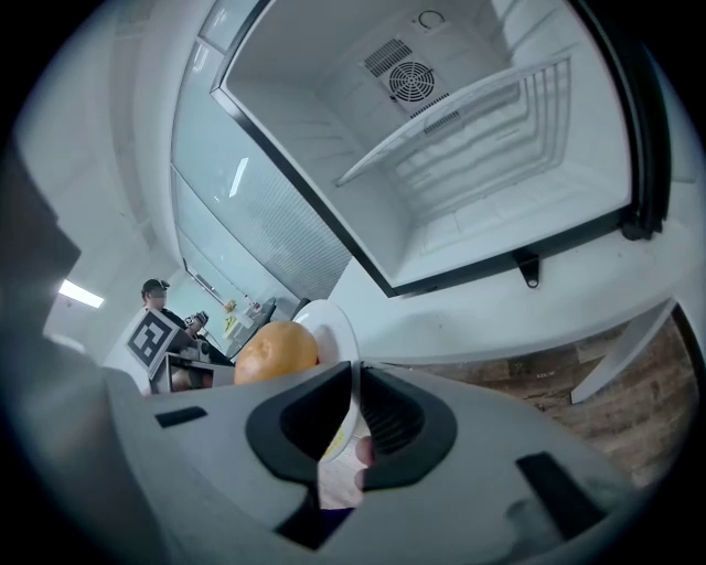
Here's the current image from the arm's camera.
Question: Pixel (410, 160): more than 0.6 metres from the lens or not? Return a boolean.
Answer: false

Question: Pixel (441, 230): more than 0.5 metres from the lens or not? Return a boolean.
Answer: false

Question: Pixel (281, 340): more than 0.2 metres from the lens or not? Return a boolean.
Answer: false

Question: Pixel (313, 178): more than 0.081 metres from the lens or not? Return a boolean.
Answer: true

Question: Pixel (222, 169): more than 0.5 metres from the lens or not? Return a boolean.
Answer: true

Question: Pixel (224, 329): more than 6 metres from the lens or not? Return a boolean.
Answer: false

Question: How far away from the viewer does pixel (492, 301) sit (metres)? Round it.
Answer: 0.18 metres

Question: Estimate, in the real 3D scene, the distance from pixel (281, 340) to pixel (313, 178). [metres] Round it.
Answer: 0.19 metres

